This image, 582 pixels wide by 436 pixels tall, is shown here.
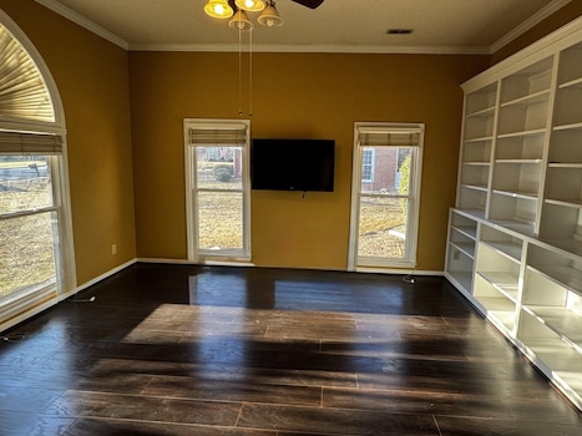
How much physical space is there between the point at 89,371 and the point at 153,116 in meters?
3.19

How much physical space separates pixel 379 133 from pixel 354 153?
0.41 metres

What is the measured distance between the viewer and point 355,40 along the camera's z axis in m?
3.71

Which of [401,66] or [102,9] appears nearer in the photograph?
[102,9]

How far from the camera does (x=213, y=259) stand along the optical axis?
476 cm

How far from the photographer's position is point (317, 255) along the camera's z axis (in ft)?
14.9

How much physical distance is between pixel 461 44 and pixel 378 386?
151 inches

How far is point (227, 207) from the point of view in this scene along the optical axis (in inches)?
182

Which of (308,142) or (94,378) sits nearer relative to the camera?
(94,378)

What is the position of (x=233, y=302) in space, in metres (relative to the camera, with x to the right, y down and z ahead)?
(-0.59, 0.88, 3.56)

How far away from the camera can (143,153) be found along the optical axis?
15.0ft

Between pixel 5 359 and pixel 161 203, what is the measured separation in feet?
7.99

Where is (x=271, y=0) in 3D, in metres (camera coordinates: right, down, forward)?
(-0.12, -1.43, 2.06)

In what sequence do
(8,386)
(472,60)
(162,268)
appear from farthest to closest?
(162,268)
(472,60)
(8,386)

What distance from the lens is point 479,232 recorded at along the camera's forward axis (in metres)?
3.35

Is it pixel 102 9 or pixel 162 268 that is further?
pixel 162 268

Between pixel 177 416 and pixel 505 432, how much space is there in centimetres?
191

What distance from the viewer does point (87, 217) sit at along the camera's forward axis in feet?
12.6

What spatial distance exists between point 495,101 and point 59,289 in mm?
5010

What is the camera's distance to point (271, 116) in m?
4.22

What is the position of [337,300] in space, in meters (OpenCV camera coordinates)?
(0.52, 0.90, 3.59)

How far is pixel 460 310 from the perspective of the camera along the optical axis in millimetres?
3328

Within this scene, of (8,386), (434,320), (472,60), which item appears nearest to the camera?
(8,386)
